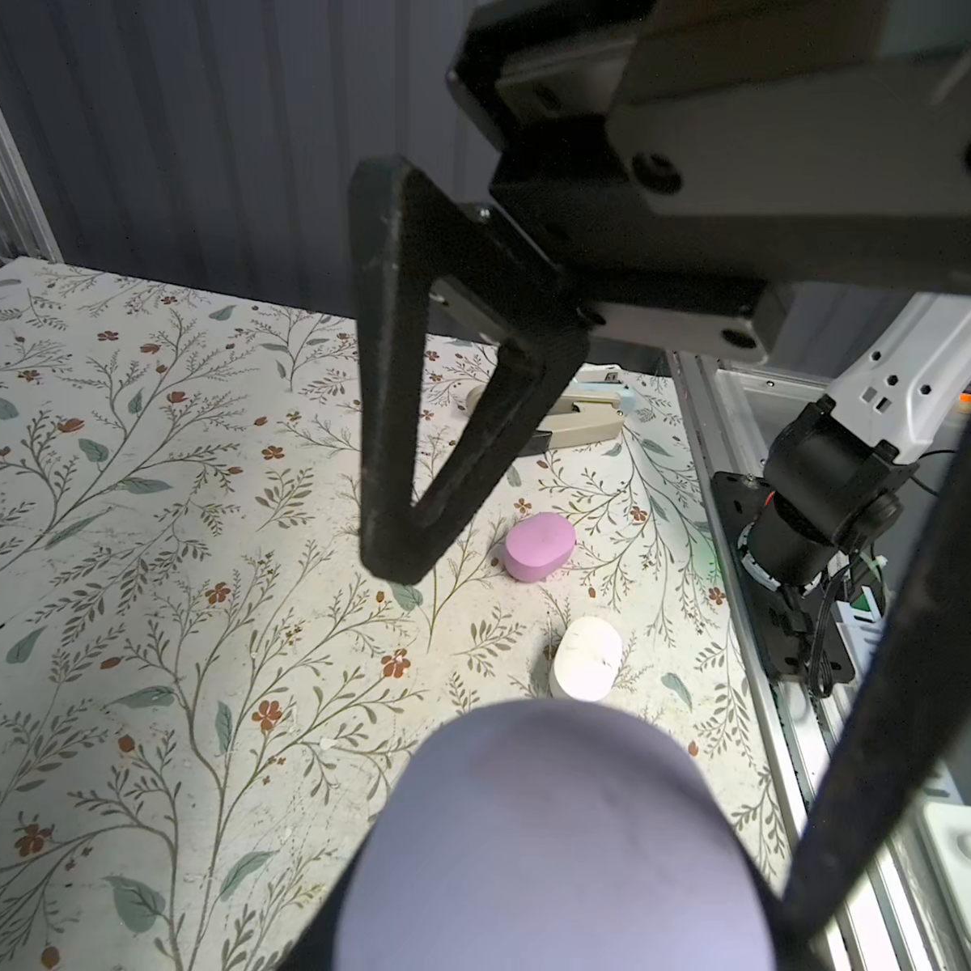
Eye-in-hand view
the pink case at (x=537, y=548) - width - 0.06 meters
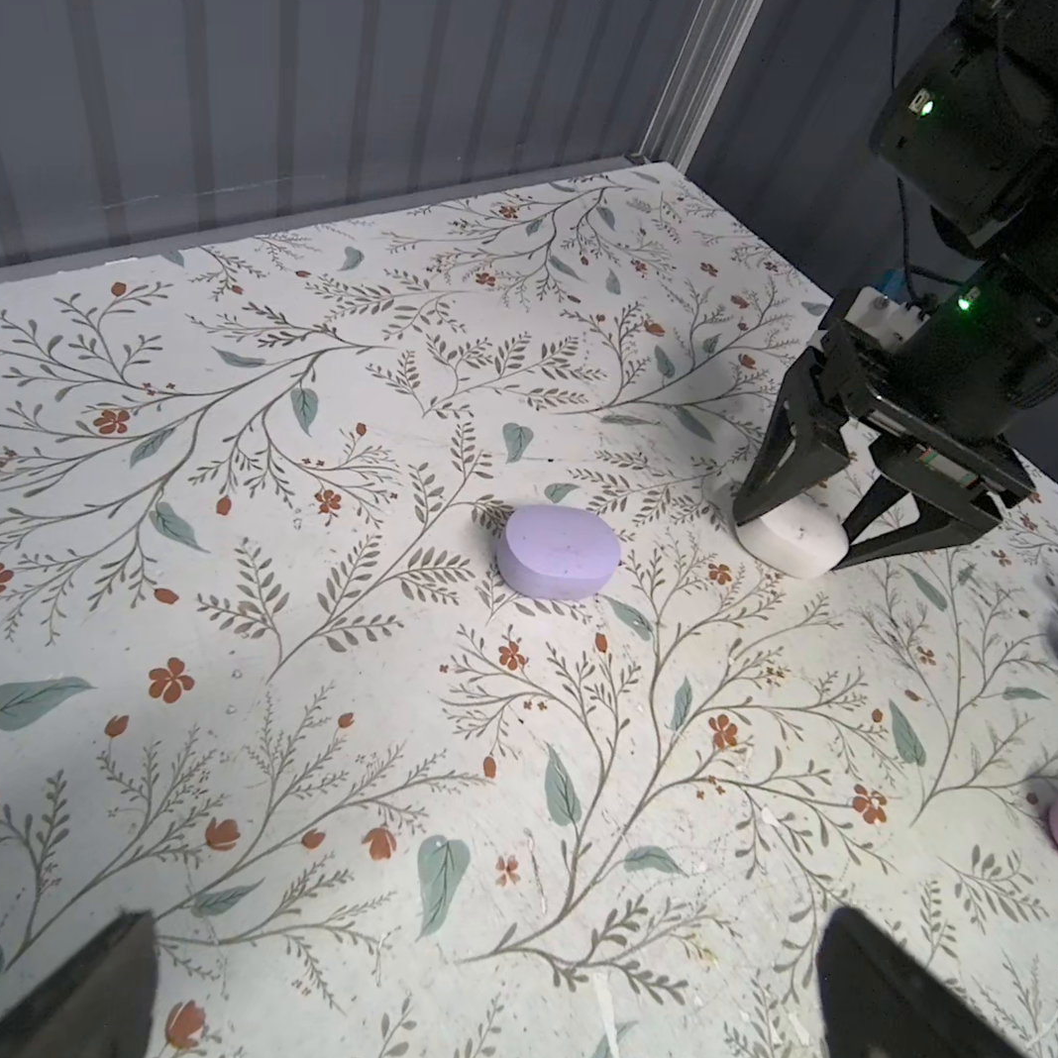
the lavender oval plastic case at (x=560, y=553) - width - 0.04 meters
